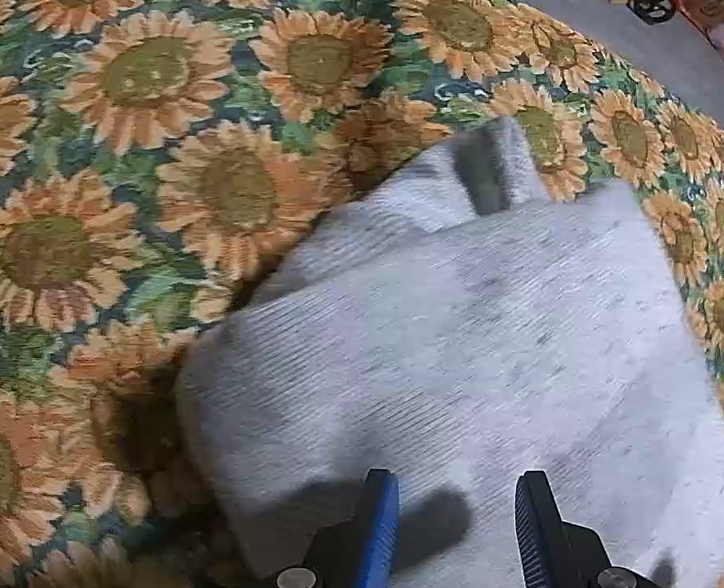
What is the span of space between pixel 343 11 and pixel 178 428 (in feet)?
0.774

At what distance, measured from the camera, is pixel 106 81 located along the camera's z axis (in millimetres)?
199

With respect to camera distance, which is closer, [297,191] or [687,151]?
[297,191]

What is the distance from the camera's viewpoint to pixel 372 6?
0.875 ft

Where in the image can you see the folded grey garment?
(479, 361)

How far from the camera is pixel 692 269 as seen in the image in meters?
0.316

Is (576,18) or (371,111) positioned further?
(576,18)

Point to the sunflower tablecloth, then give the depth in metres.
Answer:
(80, 125), 0.190 metres

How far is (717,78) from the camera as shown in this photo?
1.961 m

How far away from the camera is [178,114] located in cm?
20.9

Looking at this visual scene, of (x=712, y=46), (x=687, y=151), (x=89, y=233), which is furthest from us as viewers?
(x=712, y=46)

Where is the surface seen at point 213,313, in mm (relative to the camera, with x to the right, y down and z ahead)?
(-59, 7, 193)

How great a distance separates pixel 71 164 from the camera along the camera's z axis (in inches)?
7.27

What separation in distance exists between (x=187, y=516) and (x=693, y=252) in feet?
1.220

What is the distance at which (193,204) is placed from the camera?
0.661 feet

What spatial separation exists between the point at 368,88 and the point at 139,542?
0.234 meters

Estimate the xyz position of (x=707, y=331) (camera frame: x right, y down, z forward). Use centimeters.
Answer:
(25.5, 2.2, 31.0)

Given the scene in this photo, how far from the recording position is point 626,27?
1.712 metres

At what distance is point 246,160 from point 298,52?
0.074 metres
